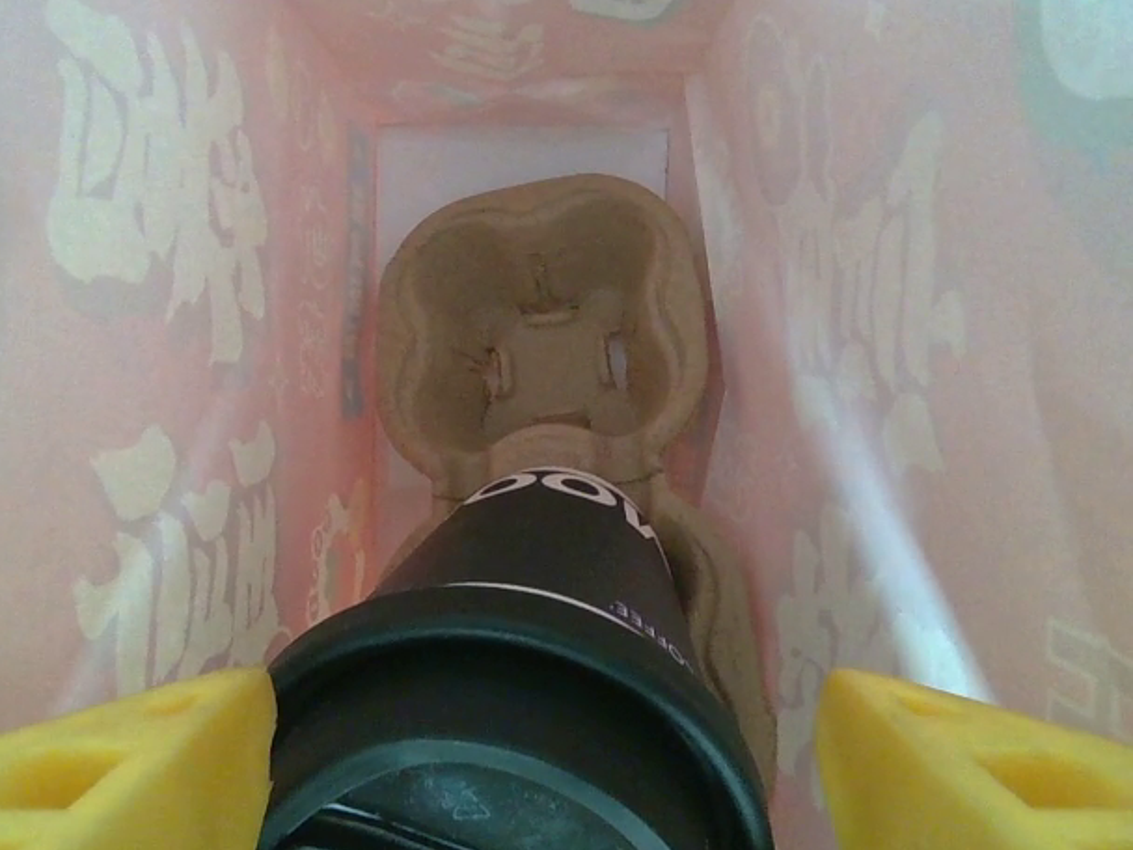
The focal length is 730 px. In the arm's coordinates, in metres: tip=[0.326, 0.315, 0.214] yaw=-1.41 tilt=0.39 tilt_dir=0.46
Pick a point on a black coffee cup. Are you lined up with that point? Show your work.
Black coffee cup: at (502, 720)
Spot straight below the gripper: (547, 704)
Error right in the image ≈ -0.003 m
Error up in the image ≈ 0.004 m
Image right, in the arm's axes = (cos(yaw), sin(yaw)) = (cos(-1.41), sin(-1.41)) = (0.160, -0.987)
Image up, in the arm's axes = (-sin(yaw), cos(yaw)) = (0.987, 0.160)
Move = error right · image right + error up · image up = -0.003 · (0.160, -0.987) + 0.004 · (0.987, 0.160) = (0.003, 0.004) m
Goal = tip + move = (0.326, 0.315) + (0.003, 0.004) = (0.329, 0.319) m
Distance to move = √(0.003² + 0.004²) = 0.005 m
Lined up (within 0.02 m)? 0.005 < 0.02, so yes
